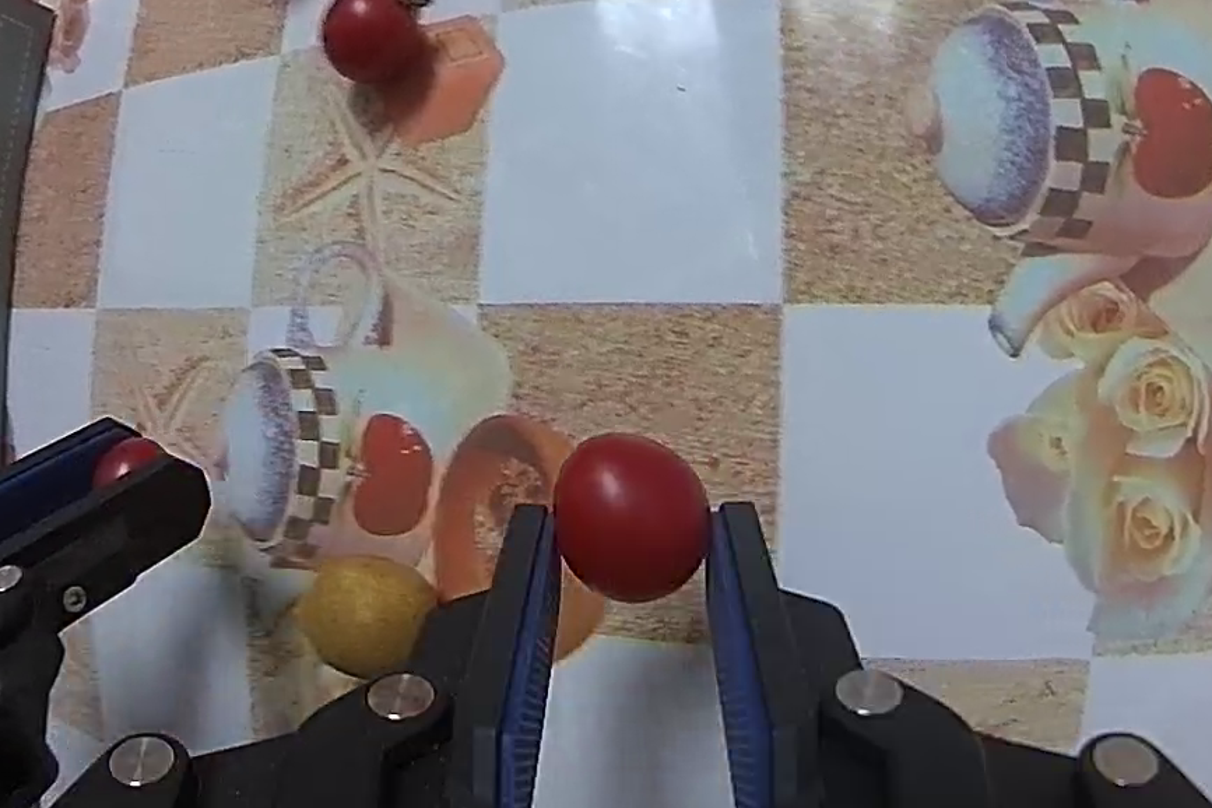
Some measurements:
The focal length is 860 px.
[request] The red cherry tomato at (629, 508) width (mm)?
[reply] About 21 mm.
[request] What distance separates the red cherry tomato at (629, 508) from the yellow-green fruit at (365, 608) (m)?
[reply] It comes to 0.076 m.
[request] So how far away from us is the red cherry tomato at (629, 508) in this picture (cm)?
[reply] 10.9 cm from the camera.
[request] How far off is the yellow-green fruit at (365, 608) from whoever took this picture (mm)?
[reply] About 155 mm.
